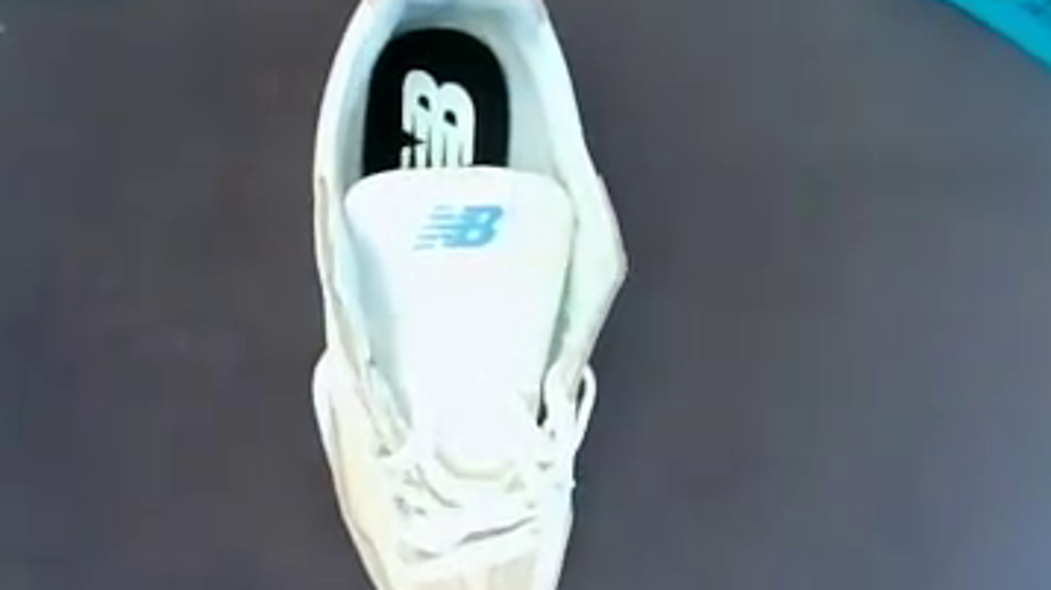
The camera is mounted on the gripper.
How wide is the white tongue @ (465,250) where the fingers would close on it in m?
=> 0.059 m
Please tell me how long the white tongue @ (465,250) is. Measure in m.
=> 0.098 m
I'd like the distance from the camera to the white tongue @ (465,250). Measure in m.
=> 0.185 m
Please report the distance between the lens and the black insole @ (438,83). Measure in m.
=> 0.225 m
